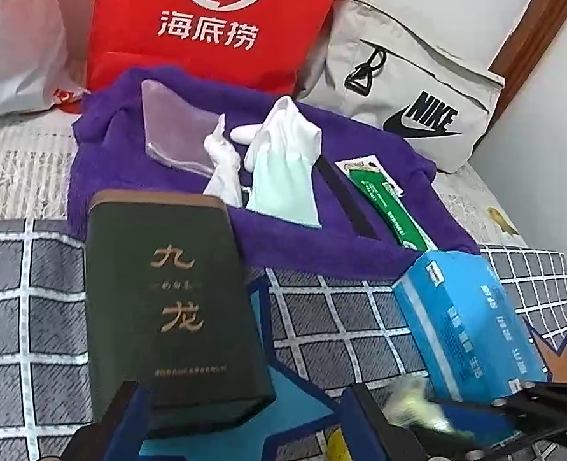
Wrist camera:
The green packet at pixel <391, 211> is less than 20 inches from camera, true?
Yes.

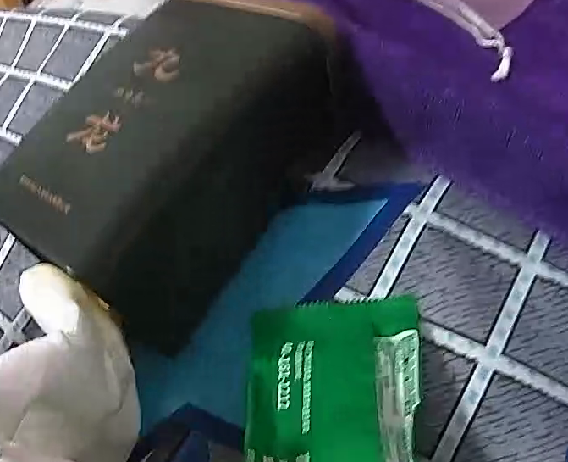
The spot at pixel <245, 207> is less than 16 inches from camera, true?
Yes.

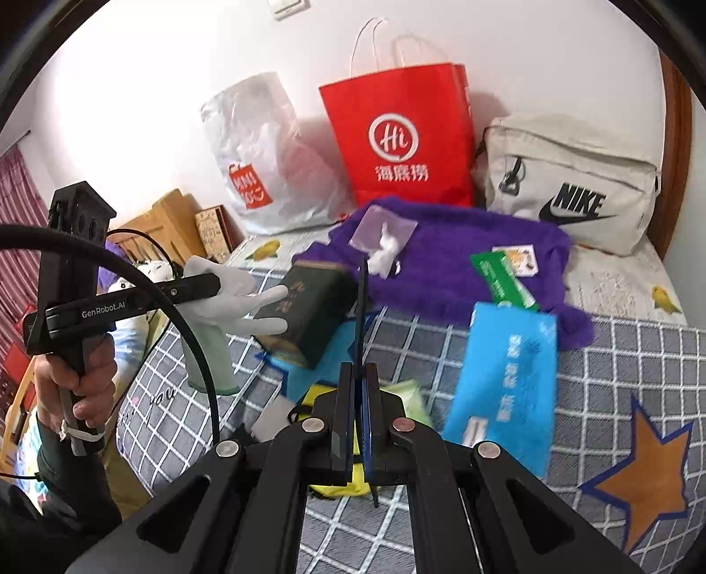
The dark green box at pixel <307, 310> is less than 6.6 inches from camera, true?
No.

